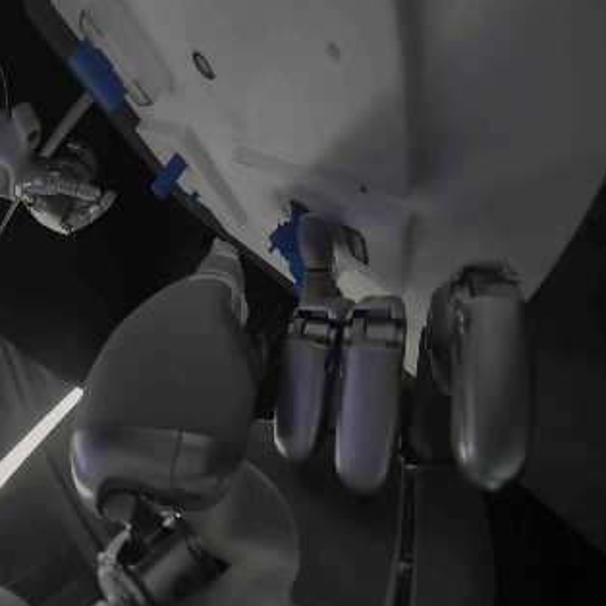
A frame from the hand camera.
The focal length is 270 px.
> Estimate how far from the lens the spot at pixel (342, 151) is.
8.2 cm
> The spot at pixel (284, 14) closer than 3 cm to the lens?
no
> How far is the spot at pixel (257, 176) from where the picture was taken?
14.4 cm
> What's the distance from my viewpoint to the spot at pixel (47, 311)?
81.4 cm
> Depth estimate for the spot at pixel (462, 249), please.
8.9 cm
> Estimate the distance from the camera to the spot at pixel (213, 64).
8.4 cm
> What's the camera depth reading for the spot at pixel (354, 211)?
10.6 cm
